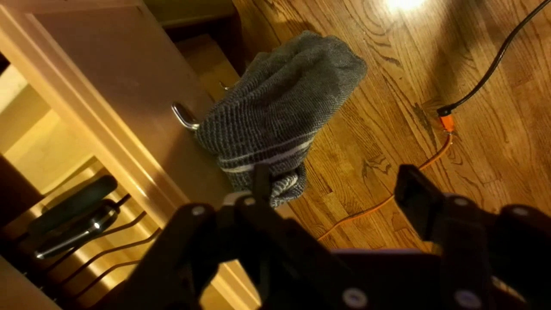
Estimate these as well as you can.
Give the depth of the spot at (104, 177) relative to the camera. around 10.8 inches
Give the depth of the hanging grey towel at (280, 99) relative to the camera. around 12.0 inches
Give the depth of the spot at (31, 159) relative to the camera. around 14.2 inches
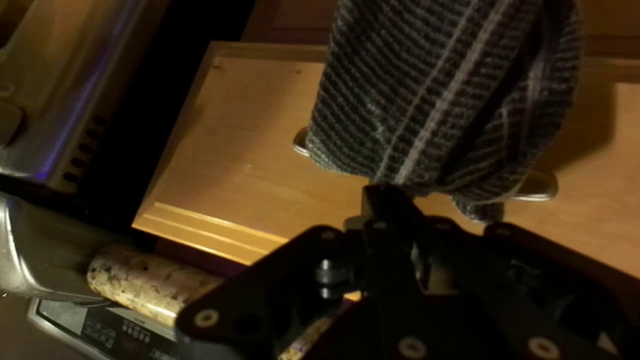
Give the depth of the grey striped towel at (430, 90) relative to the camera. around 5.6 inches
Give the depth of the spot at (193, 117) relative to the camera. around 9.7 inches
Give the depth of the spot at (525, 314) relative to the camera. around 3.1 inches
